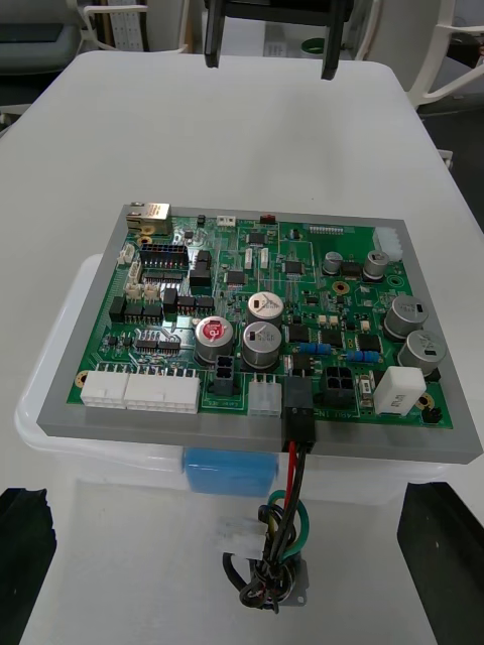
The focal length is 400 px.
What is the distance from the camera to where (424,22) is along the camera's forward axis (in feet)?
4.467

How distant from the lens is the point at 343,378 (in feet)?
0.562

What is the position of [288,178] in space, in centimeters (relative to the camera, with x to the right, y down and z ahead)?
(7.5, -21.2, 58.8)

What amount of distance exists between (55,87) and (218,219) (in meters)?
0.753

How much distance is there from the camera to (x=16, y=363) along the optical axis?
378 millimetres

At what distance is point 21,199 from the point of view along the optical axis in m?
0.545

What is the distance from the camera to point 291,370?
0.620 feet

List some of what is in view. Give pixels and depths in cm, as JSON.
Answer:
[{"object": "metal socket", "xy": [271, 591], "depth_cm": 20.7}, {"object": "black plug", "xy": [297, 404], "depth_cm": 16.6}]

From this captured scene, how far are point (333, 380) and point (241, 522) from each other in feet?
0.238

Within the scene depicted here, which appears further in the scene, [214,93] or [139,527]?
[214,93]

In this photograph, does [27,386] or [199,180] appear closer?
[27,386]

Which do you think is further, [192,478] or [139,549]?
[139,549]

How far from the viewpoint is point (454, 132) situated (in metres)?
2.428

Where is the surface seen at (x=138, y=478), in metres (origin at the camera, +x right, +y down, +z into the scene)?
(-0.073, 0.115, 0.287)

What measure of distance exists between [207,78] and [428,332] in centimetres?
84.3

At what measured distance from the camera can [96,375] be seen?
0.176 meters

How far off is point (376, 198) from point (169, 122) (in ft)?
1.275

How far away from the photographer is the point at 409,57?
4.801ft
